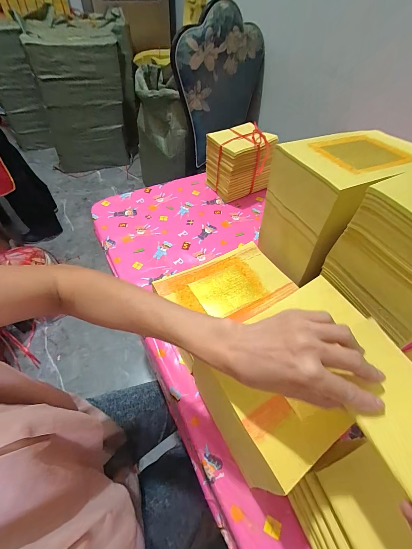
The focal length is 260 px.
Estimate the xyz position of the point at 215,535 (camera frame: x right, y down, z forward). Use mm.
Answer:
(35, 927, 908)

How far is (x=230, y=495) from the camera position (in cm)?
35.3

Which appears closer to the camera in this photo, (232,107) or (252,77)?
(252,77)

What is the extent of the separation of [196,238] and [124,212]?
0.212 meters

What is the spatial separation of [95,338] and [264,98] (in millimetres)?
1569

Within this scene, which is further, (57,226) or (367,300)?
(57,226)

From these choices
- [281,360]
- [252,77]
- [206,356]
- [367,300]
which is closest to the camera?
[281,360]

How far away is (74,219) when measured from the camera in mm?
1721

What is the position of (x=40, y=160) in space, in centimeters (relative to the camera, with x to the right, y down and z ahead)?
(-133.3, -91.6, 205.6)

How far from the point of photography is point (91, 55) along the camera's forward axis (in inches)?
60.04

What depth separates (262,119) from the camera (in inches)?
59.97

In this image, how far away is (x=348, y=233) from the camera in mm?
366

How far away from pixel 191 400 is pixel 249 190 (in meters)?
0.576

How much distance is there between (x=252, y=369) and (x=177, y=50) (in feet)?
3.980

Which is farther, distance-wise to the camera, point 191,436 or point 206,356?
point 191,436

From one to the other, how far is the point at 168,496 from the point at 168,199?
2.226 feet

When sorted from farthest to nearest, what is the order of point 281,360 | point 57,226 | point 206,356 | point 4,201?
1. point 57,226
2. point 4,201
3. point 206,356
4. point 281,360

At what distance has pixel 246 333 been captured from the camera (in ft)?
0.803

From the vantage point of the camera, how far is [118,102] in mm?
1768

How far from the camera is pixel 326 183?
14.76 inches

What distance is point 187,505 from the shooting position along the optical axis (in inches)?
19.54

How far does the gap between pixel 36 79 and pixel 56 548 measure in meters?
2.272

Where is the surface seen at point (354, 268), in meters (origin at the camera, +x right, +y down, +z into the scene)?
(0.225, -0.009, 0.388)
